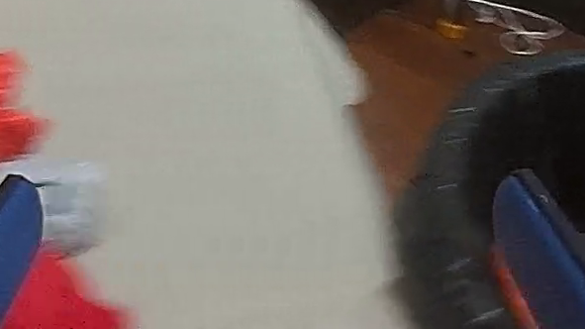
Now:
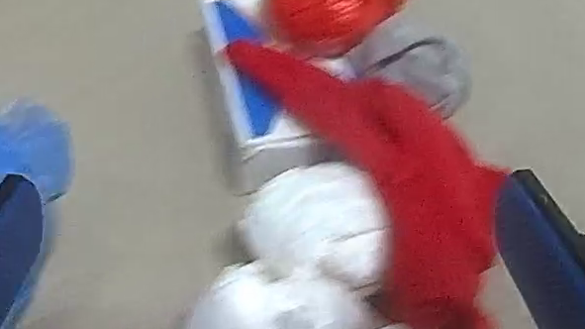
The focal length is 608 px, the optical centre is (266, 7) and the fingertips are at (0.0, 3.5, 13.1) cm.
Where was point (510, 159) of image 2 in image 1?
[136, 292]
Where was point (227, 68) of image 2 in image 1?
out of view
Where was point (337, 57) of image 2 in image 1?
out of view
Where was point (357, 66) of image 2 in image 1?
out of view
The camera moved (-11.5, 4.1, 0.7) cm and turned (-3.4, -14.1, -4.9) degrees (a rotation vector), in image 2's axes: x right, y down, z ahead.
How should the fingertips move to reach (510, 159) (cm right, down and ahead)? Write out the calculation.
In image 1: (136, 292)
Lens distortion: too large to triangulate
Depth: about 25.6 cm
Right of the camera: about 11.1 cm
Down from the camera: about 6.9 cm
Offset = (right, down, depth) - fingertips = (11.1, 6.9, 25.6) - (0.0, 3.5, 13.1) = (11.1, 3.4, 12.5) cm
If I closed now, would that point be between the fingertips? no
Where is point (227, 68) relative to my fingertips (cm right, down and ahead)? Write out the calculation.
In image 1: out of view, so can't triangulate
Depth: about 25.9 cm
Right of the camera = (x - centre x) * depth / focal length = (227 - 266) * 25.9 / 608 = -1.7 cm
Down from the camera = (y - centre y) * depth / focal length = (68 - 7) * 25.9 / 608 = 2.6 cm
Offset = (right, down, depth) - fingertips = (-1.7, 2.6, 25.9) - (0.0, 3.5, 13.1) = (-1.7, -0.9, 12.8) cm
If I closed now, would that point be between the fingertips? no
